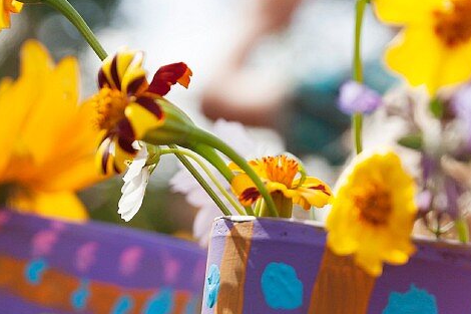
**Question:** Give the depth of the spot at pixel (254, 271) relative to the camera.
**Answer:** Approximately 34.8 centimetres.

**Question:** Check whether the distance from the camera to the green flower stem @ (358, 58) is below 20 centimetres.
**Answer:** No.

**Question:** What's the camera's distance to the yellow daisy @ (445, 9)?
**Answer:** Approximately 31.4 centimetres.

**Question:** Say the depth of the yellow flower @ (40, 137).
**Answer:** Approximately 48.2 centimetres.

**Question:** How far away from the viewer does the spot at pixel (251, 273) sit?
**Answer:** Approximately 34.9 centimetres.

